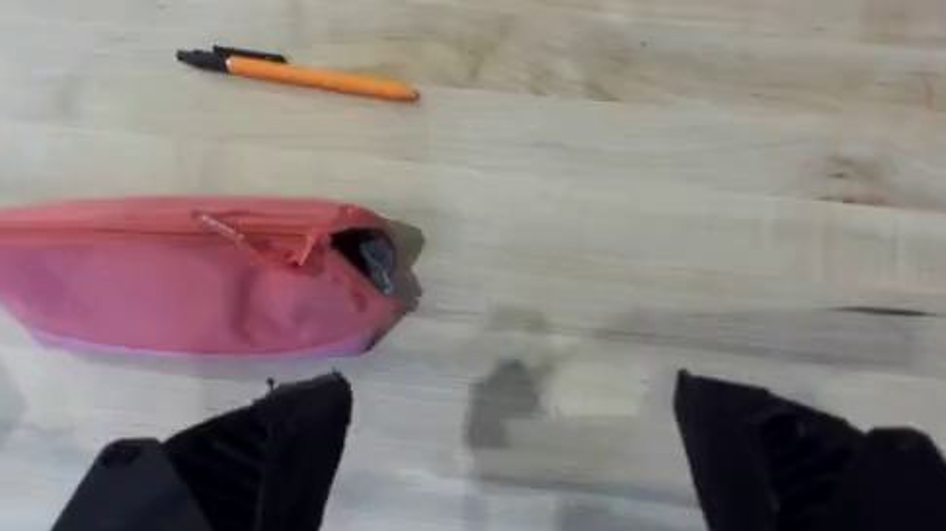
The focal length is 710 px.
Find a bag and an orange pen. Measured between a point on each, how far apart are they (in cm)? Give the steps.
Bag: pixel (151, 274), depth ≈ 34.8 cm
Orange pen: pixel (240, 61), depth ≈ 41.9 cm
Gap in the image plane ≈ 13.3 cm
Depth gap = 41.9 − 34.8 = 7.1 cm
Total distance = √(gap in the image plane² + depth gap²) = √(13.3² + 7.1²) = 15.1 cm
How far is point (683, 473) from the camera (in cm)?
40.2
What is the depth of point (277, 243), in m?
0.338
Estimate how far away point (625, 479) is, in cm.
40.4
